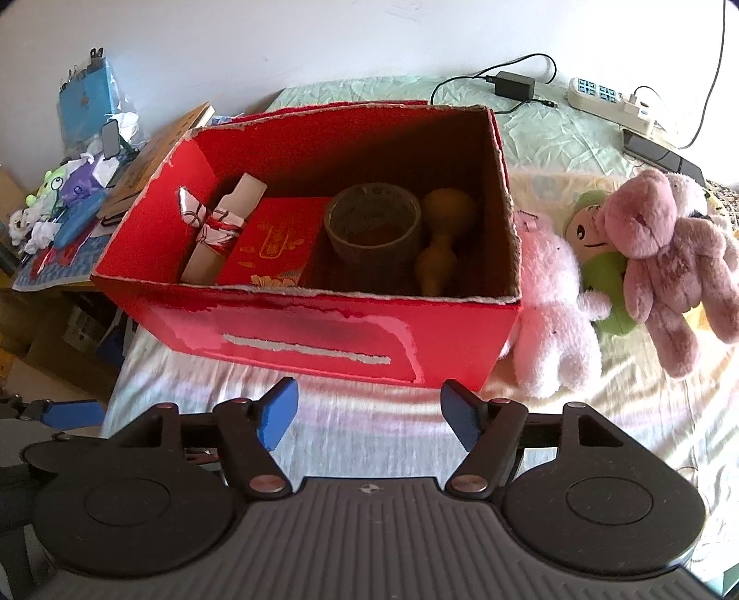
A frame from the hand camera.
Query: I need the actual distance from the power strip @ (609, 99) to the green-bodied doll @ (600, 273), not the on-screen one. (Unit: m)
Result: 0.43 m
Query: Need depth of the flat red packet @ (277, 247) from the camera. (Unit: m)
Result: 0.29 m
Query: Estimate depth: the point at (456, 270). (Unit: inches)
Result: 11 in
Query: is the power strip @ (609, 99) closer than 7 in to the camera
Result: Nope
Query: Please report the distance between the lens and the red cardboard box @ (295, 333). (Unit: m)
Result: 0.20 m
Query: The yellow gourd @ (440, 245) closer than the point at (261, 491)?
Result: Nope
